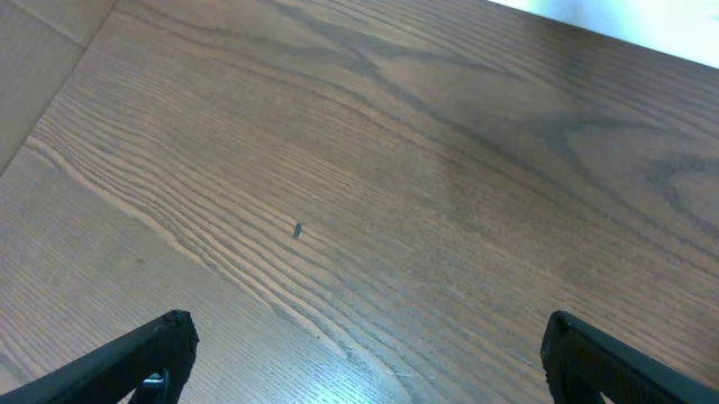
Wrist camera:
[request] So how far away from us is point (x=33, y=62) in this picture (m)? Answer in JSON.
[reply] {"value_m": 0.426}
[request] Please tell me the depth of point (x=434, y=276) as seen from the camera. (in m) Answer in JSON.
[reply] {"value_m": 0.307}
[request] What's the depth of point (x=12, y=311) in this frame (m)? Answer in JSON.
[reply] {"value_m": 0.381}
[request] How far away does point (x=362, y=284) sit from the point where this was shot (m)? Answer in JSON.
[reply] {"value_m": 0.317}
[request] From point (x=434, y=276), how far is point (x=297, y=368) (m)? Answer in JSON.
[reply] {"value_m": 0.142}
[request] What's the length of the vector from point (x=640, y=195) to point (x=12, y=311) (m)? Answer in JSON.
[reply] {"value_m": 0.611}
